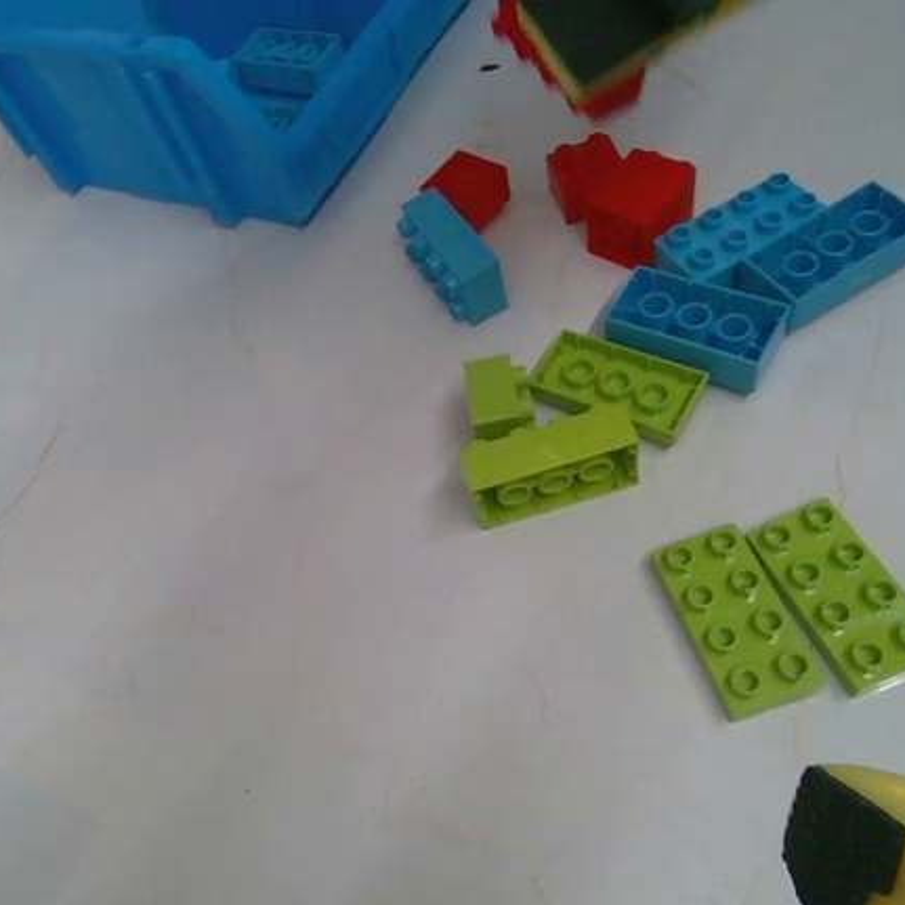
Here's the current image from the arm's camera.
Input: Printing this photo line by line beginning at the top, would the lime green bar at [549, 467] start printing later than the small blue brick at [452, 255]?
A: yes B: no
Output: A
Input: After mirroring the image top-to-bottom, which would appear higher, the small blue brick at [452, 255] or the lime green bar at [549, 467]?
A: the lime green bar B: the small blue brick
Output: A
